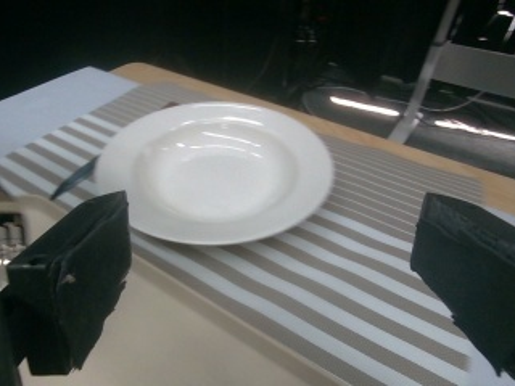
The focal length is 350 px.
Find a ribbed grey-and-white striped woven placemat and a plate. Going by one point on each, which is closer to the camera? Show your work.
Ribbed grey-and-white striped woven placemat: at (321, 285), depth ~ 26.1 cm
Plate: at (221, 166), depth ~ 36.0 cm
Compare the depths: 26.1 < 36.0
Closer to the camera: ribbed grey-and-white striped woven placemat
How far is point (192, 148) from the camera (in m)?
0.377
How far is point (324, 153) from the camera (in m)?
0.330
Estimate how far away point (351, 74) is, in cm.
183.0
